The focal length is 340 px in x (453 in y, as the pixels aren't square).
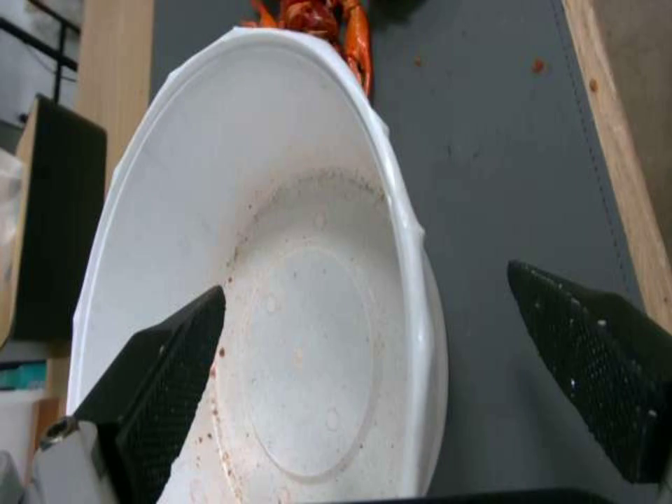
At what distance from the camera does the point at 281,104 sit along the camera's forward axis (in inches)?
7.21

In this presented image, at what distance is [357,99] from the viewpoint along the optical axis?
0.12 meters

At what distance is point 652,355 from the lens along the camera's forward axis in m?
0.07

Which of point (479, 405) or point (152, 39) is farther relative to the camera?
point (152, 39)

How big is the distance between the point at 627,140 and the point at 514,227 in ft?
0.18

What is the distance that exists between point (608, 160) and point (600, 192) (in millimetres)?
12

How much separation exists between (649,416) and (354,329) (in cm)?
14.5

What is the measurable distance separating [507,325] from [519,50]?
11.0 cm

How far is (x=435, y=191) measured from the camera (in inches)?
7.60

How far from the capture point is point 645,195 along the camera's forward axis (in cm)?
14.7

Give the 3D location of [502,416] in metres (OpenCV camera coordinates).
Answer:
(0.077, 0.057, 0.159)

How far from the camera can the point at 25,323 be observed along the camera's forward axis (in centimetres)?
38.0

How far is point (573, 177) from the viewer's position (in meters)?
0.16

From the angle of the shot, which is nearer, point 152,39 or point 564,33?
point 564,33

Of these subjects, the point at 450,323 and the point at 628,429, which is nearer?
the point at 628,429

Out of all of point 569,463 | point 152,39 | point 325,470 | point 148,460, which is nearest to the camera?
point 148,460

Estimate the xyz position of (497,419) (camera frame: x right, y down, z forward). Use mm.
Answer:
(75, 58, 160)

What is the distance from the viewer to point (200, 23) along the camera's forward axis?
0.36 meters

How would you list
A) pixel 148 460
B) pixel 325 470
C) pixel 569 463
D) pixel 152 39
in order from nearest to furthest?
1. pixel 148 460
2. pixel 569 463
3. pixel 325 470
4. pixel 152 39

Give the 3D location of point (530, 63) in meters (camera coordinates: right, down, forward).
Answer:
(0.100, -0.075, 0.177)

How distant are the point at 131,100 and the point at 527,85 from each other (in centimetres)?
44.2

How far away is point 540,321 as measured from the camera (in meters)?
0.10
